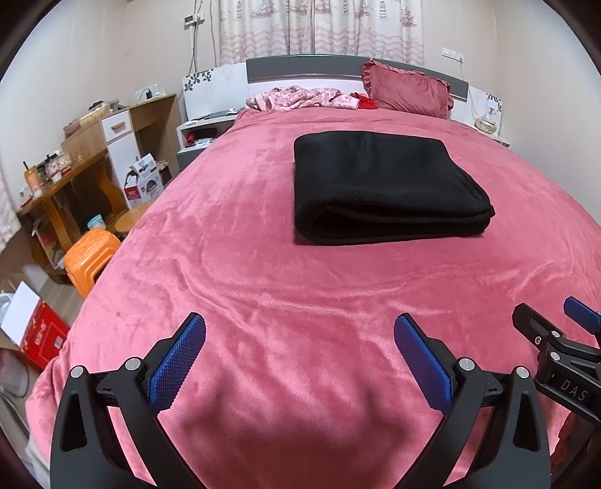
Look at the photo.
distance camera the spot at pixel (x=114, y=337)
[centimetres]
18.2 cm.
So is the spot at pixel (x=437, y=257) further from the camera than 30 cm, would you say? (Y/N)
N.
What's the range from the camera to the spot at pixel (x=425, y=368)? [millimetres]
75 mm.
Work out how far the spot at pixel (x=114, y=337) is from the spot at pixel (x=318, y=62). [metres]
1.851 m.
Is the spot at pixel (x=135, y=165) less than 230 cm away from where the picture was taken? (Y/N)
Y.
